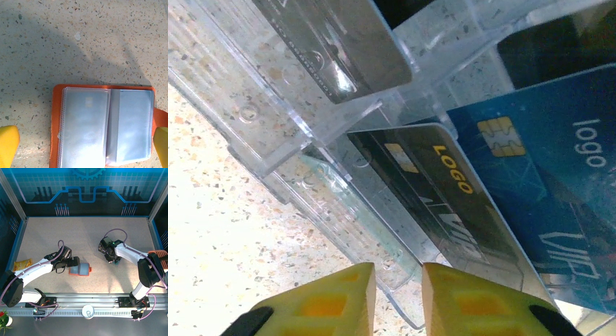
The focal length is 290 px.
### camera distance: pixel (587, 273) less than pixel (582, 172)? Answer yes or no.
No.

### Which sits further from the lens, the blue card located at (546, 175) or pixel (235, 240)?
Pixel (235, 240).

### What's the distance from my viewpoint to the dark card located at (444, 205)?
8.5 centimeters.

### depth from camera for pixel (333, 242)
14.1 centimeters.

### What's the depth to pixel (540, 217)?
7.7 centimeters.

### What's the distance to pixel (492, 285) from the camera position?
7.2 centimeters.

